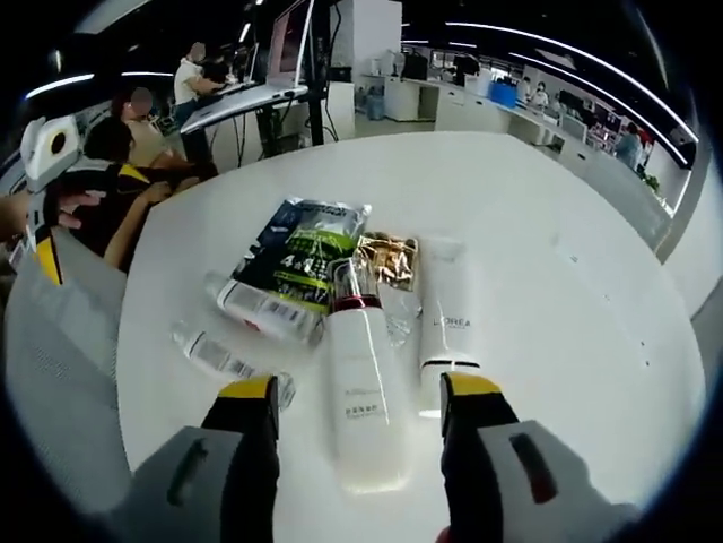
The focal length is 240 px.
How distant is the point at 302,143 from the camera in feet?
5.987

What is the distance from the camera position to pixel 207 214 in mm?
303

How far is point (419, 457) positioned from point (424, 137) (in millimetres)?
621

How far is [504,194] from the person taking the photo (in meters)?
0.347

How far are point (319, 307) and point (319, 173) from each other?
25.7 cm

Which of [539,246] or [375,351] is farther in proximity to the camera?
[539,246]

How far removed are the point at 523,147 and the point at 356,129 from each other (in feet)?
8.491

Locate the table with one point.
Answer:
[565, 338]

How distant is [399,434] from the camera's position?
0.106 m

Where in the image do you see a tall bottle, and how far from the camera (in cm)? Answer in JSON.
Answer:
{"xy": [362, 385], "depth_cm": 12.3}

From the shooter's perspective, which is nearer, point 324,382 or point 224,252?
point 324,382

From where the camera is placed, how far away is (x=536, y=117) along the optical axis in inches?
65.43

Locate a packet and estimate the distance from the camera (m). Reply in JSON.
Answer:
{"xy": [303, 251], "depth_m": 0.239}

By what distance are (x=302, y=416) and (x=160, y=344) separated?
16.1 cm

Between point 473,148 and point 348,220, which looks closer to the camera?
point 348,220

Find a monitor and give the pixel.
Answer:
[288,43]

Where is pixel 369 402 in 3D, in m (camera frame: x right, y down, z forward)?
(0.005, 0.072, 0.116)

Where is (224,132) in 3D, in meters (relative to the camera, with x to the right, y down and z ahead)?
(-0.983, -0.996, 1.308)

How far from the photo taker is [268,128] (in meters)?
1.403

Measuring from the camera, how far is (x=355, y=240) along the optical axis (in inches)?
9.98

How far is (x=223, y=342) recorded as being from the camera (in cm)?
17.5

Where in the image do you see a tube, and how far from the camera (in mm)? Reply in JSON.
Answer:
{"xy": [449, 322], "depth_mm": 162}
